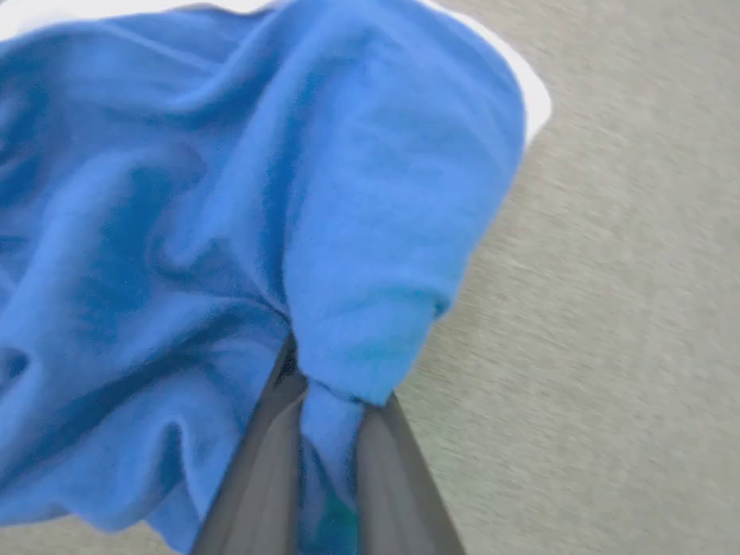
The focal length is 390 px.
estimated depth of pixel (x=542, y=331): 0.16 m
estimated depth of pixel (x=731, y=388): 0.17 m
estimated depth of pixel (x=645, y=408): 0.16 m
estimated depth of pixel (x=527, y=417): 0.15 m
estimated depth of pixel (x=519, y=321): 0.15 m
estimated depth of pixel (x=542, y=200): 0.16 m
